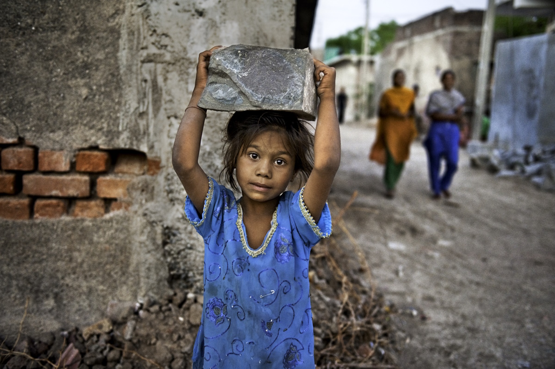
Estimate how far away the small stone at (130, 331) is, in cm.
193.6
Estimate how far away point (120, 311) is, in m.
2.01
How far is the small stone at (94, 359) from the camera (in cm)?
180.2
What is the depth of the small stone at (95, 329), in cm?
194.8
